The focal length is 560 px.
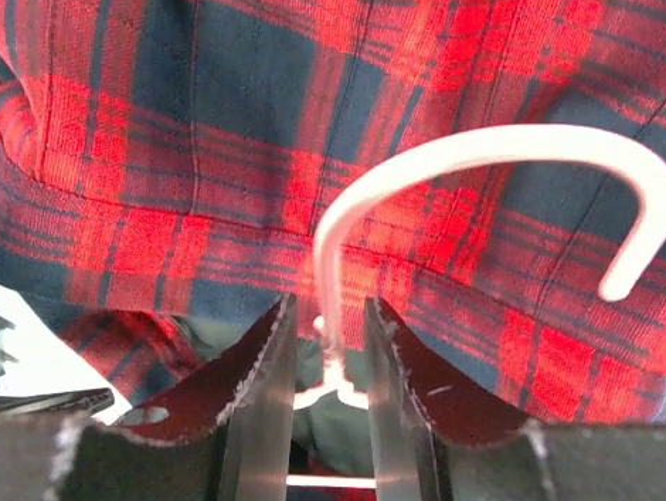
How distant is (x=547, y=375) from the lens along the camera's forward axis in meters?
0.150

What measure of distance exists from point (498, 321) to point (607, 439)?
0.398ft

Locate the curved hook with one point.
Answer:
(493,152)

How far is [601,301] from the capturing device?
145 millimetres

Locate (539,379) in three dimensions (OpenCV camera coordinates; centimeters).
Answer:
(5.6, 3.4, 15.1)

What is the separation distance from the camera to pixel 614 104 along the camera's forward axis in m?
0.138

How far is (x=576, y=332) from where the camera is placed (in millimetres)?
147

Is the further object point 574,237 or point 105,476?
point 574,237

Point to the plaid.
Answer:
(153, 109)

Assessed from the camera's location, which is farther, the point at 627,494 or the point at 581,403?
the point at 581,403

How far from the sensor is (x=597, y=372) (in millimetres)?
147

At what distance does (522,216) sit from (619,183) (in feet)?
0.079

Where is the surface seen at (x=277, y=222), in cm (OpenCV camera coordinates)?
(-1.6, -0.9, 15.5)

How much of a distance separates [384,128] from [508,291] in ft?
0.182

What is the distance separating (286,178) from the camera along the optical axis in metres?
0.154

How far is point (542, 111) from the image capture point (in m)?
0.147

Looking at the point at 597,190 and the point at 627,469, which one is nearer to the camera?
the point at 627,469

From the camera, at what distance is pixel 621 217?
0.464ft

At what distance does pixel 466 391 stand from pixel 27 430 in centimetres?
6.4
